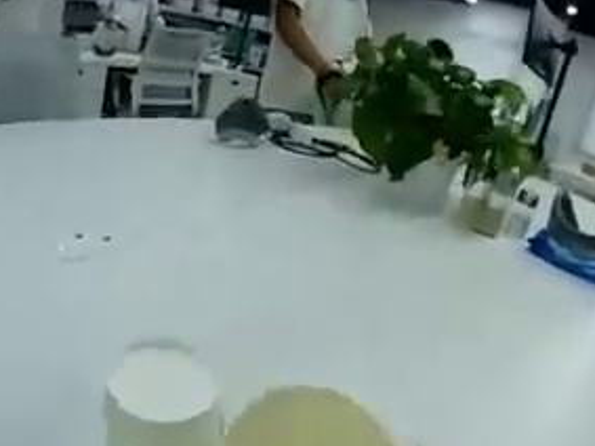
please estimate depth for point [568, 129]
472.7 cm.
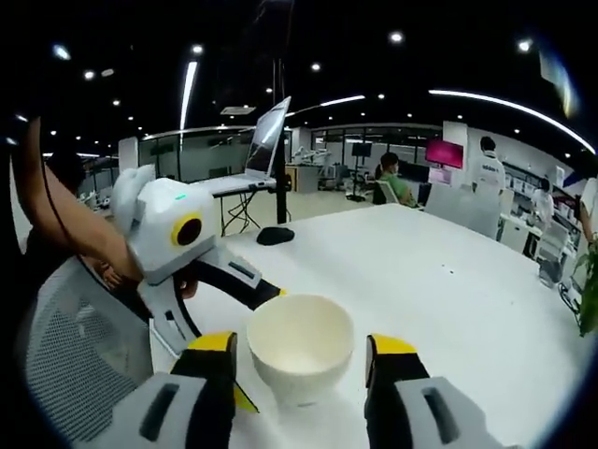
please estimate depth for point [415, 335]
23.5 cm.
